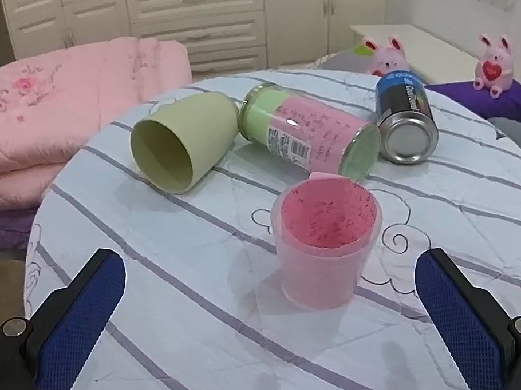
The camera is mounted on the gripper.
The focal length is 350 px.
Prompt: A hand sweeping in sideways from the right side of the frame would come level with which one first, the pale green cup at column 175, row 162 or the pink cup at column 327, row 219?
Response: the pink cup

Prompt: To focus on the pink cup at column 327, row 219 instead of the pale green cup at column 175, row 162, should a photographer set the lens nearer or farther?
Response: nearer

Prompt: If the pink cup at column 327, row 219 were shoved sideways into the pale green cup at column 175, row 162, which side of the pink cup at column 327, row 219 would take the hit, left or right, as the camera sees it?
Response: left

